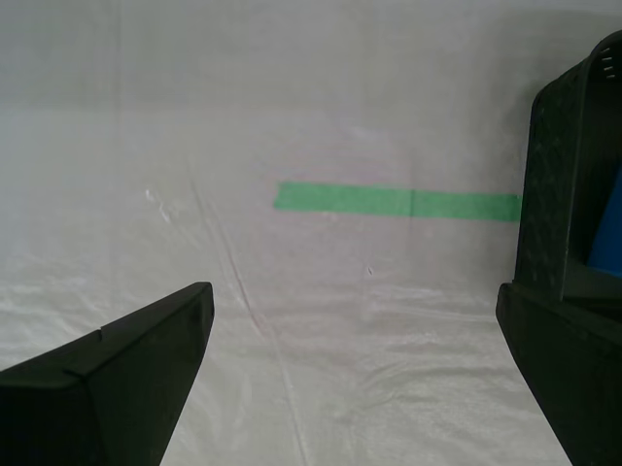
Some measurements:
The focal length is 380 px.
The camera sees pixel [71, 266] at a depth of 26.7 centimeters.
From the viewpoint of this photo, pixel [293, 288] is 27.0 centimeters away.
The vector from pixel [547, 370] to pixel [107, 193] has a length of 27.5 centimeters.
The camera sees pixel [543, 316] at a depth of 8.5 centimeters.
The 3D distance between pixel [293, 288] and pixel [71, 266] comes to 15.8 centimeters.
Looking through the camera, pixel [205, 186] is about 26.4 centimeters away.
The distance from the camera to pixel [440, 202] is 26.8 centimeters.
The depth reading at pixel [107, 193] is 26.4 centimeters.
